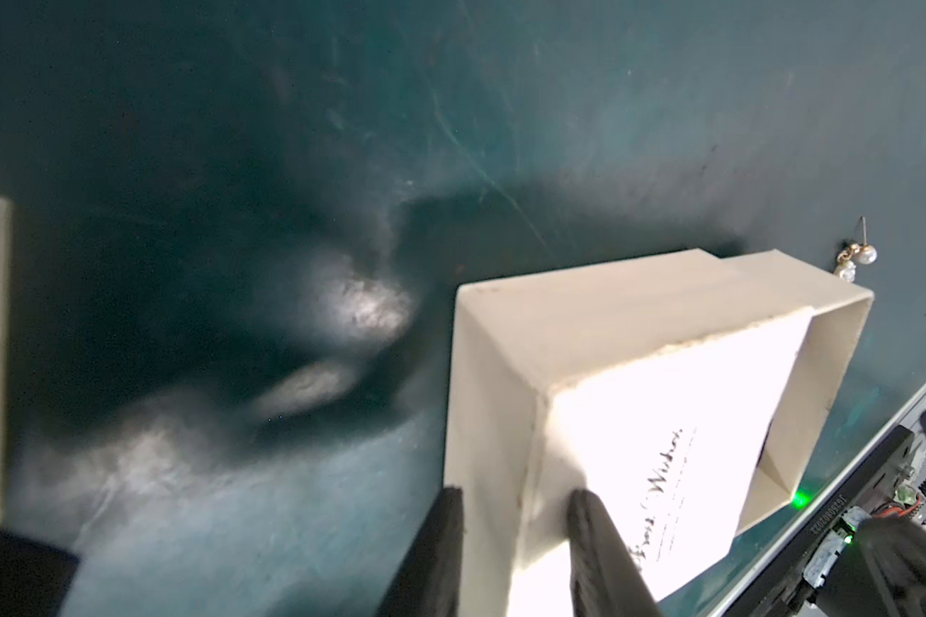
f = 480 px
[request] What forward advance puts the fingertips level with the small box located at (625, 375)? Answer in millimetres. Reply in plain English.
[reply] Counting only the direction the gripper points, the small box located at (625, 375) is ahead of the jaw tips by 6 millimetres.
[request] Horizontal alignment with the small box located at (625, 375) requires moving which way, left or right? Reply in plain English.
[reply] To bring the tool in line with the small box located at (625, 375), nudge it right.
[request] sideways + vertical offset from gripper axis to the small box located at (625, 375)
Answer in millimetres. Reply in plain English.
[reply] Aligning the claw with the small box located at (625, 375) in gripper coordinates takes 19 millimetres right and 31 millimetres up.
